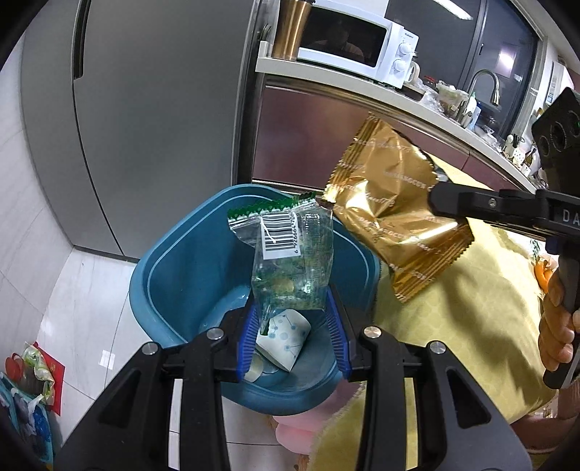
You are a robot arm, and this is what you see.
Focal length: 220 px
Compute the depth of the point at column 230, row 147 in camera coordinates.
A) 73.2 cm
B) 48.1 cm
B
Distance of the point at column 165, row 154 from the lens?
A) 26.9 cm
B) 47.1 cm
B
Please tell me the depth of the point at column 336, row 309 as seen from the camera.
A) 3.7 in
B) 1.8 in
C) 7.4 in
A
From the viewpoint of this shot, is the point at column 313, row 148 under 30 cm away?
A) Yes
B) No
B
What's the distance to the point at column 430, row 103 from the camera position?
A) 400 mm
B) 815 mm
B
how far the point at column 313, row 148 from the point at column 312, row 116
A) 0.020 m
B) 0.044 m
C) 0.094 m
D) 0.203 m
C
